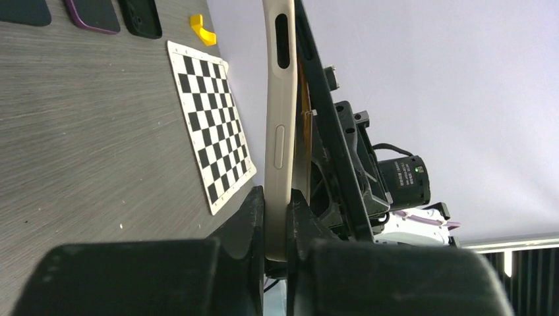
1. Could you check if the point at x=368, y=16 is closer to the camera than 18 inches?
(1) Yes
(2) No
(2) No
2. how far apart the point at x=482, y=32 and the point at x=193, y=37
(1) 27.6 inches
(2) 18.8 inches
(1) 27.6 inches
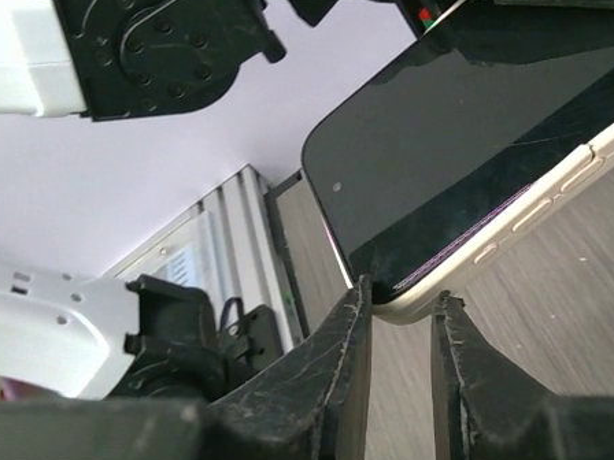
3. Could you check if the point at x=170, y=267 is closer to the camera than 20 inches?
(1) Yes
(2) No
(2) No
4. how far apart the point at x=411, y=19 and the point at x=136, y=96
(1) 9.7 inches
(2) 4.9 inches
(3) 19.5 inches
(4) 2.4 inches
(2) 4.9 inches
